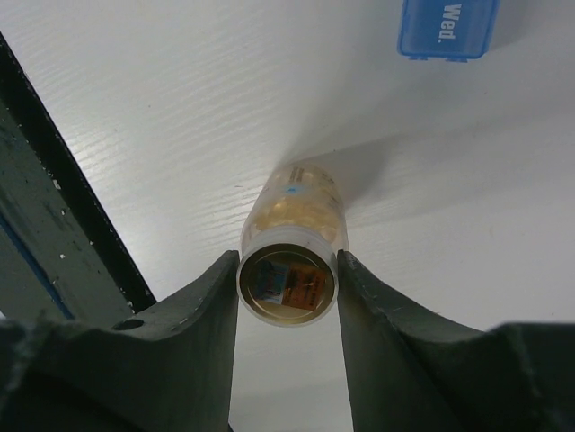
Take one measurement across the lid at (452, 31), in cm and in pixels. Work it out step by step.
Real span ≈ 4.0 cm
Opposite edges: (400, 31), (491, 31)
Span in the image = 491 − 400 = 91 px
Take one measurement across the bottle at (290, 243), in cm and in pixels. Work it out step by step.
Real span ≈ 4.2 cm
Opposite edges: (242, 233), (336, 253)
Span in the image = √((336 − 242)² + (253 − 233)²) = 96 px
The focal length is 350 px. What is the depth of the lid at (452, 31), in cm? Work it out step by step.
Depth = focal length × real span / span in the image = 350 × 4.0 / 91 = 15.4 cm
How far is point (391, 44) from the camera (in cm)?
18.1
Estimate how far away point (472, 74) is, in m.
0.18
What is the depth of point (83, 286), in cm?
27.7
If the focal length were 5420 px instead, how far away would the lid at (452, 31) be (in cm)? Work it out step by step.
Depth = focal length × real span / span in the image = 5420 × 4.0 / 91 = 238.2 cm
